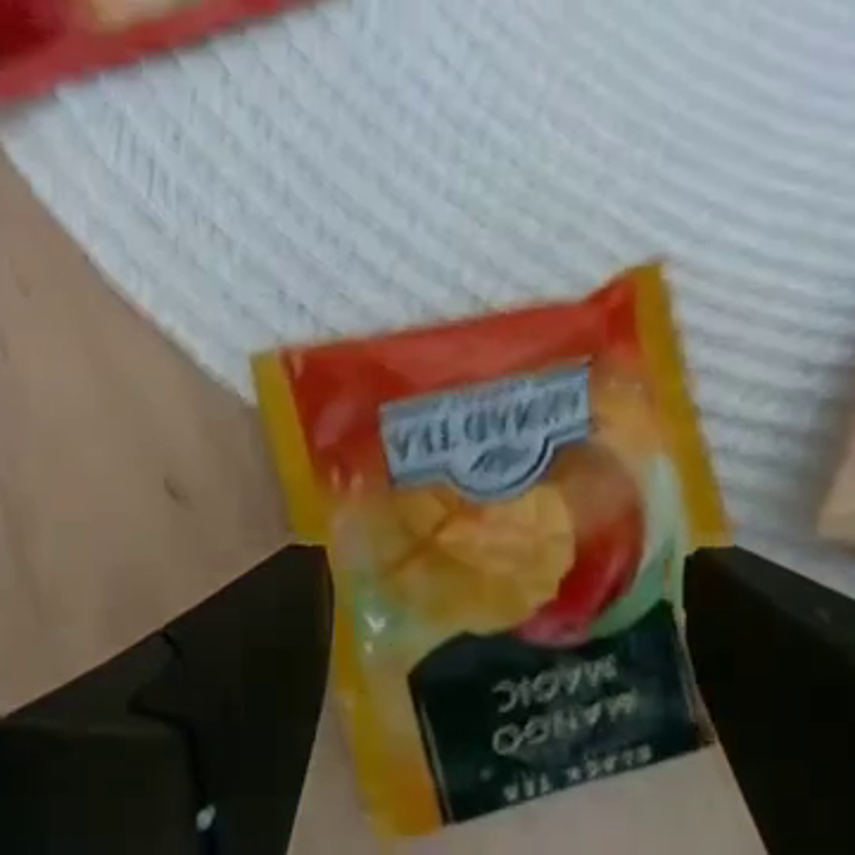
Measured at the fingertips, my distance to the orange mango sachet seen at (497, 535) is 0.5 cm.
